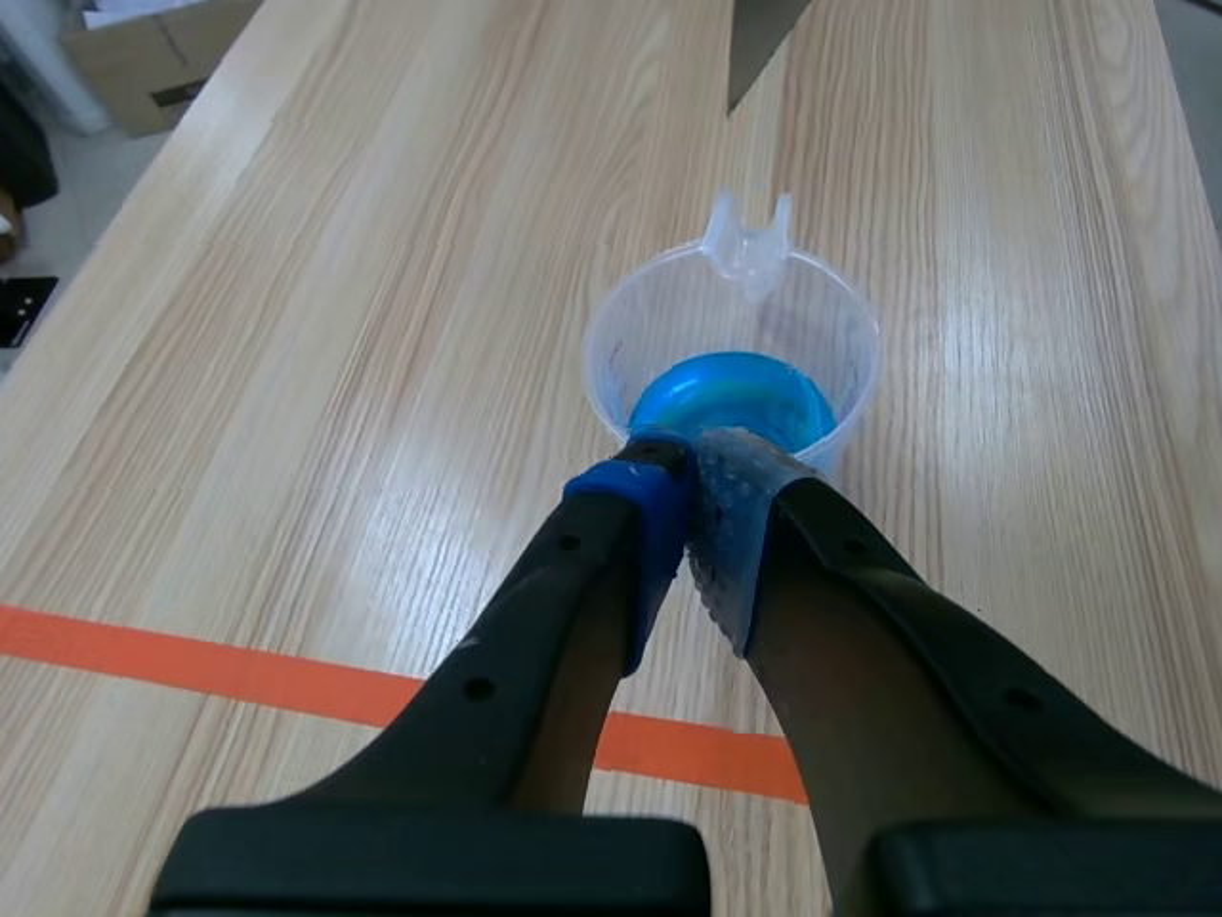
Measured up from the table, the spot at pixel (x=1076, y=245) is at 0 mm.
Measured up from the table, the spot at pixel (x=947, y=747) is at 210 mm.
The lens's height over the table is 274 mm.
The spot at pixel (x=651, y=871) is 230 mm above the table.
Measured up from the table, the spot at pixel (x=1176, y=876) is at 225 mm.
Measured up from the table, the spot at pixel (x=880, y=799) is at 197 mm.
